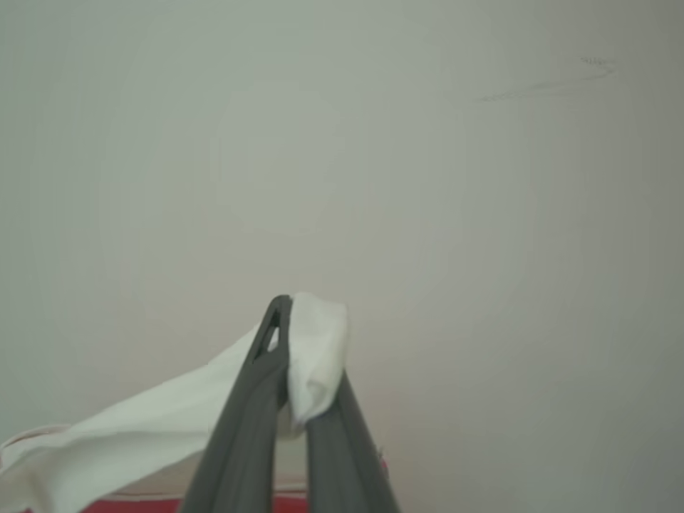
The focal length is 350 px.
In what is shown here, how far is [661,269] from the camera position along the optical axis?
10.02 inches

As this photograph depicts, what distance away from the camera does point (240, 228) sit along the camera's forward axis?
1.131 ft

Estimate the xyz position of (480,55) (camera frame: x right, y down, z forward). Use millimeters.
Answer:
(98, -143, 260)

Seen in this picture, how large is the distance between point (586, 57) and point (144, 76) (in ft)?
1.180

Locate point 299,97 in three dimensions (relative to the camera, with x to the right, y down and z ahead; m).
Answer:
(-0.036, -0.133, 0.291)

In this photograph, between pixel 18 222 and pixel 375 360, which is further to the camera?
pixel 18 222

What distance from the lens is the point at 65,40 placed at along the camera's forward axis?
12.53 inches

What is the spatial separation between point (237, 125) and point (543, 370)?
12.61 inches

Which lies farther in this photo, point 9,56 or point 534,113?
point 9,56

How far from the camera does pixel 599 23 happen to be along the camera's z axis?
254 mm

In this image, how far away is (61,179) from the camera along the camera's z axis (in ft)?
1.131

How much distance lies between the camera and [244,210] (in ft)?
1.118

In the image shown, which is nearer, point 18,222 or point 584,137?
point 584,137

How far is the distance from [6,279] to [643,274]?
0.622 metres

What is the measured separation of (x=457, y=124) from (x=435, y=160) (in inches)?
1.16

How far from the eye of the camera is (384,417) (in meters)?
0.315

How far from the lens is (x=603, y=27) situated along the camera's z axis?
0.252 metres
